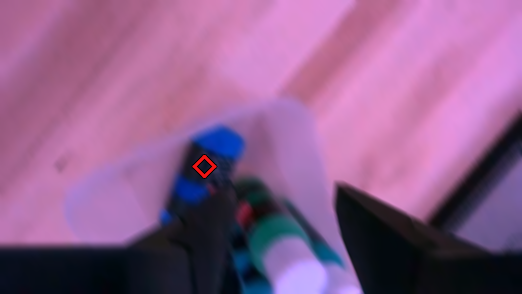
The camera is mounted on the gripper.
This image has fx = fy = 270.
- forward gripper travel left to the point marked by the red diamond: 0.060 metres.
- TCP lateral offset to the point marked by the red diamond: Left: 0.047 metres.
